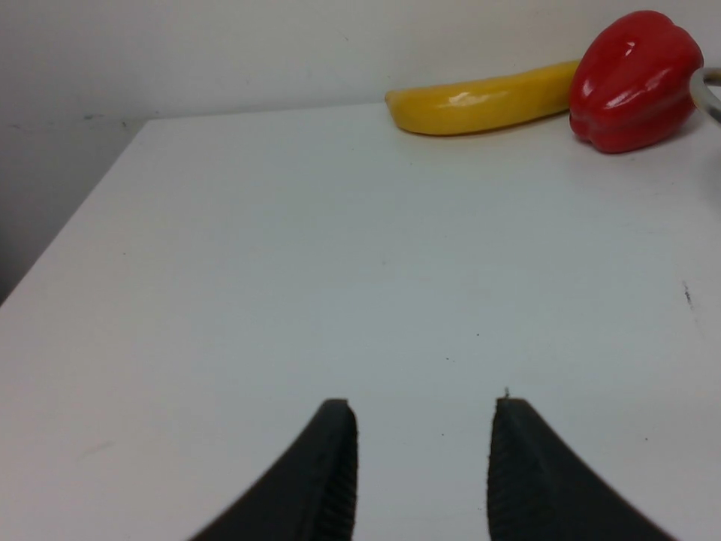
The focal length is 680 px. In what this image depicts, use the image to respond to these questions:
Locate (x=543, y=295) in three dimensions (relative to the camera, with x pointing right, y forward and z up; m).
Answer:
(0.096, 0.351, -0.013)

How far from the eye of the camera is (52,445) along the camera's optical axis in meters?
0.325

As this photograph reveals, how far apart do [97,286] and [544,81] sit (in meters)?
0.327

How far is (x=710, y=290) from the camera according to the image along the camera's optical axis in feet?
1.095

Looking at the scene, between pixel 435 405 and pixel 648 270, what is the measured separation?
143 mm

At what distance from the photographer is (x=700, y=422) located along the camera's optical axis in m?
0.274

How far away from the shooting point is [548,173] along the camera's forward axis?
1.452 ft

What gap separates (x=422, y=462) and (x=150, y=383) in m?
0.147

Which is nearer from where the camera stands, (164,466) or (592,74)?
(164,466)

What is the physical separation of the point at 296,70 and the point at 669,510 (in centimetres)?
42.7

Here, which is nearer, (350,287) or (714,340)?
(714,340)

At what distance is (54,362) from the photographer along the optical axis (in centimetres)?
37.0

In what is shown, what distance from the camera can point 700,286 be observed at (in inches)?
13.26

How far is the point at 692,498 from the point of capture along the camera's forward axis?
0.818 feet

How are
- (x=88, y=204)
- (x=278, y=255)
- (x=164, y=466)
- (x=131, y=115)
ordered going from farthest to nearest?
(x=131, y=115)
(x=88, y=204)
(x=278, y=255)
(x=164, y=466)

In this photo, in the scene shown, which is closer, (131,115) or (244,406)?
(244,406)

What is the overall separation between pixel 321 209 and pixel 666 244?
0.701 feet

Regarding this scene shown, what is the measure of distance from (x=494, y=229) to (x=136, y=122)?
1.144 feet

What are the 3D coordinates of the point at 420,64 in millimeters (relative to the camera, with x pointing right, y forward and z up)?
(48, 538, 163)

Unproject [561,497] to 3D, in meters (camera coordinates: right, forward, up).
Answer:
(0.025, 0.081, -0.028)

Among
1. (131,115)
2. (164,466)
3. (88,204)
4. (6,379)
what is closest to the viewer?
(164,466)

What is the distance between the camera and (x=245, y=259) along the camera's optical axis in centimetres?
41.8

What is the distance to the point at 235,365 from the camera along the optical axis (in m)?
0.346
